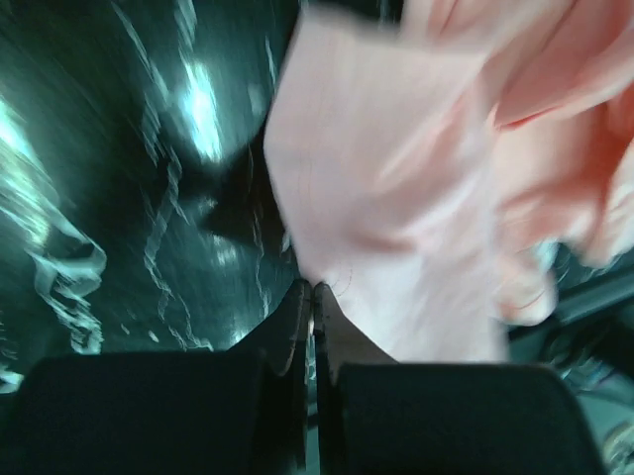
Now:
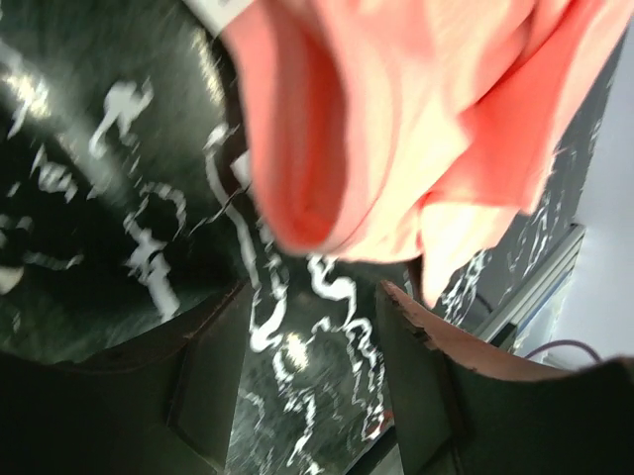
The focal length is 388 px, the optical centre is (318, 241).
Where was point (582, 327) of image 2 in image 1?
out of view
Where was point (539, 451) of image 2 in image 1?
on the gripper
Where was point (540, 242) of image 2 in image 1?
out of view
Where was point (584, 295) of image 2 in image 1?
out of view
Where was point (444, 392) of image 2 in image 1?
on the gripper
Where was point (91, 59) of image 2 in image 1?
out of view
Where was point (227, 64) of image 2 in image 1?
out of view
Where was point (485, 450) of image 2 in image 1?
on the gripper
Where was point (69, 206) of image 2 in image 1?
out of view
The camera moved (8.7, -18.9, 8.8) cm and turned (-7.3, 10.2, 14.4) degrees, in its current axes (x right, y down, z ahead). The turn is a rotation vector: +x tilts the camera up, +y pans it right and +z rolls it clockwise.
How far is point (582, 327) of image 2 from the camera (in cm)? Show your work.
In image 1: out of view, so can't triangulate
Estimated depth ~ 63.6 cm
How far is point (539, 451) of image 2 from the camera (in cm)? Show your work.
In image 1: it moves with the camera, so can't triangulate
Estimated depth ~ 4.9 cm
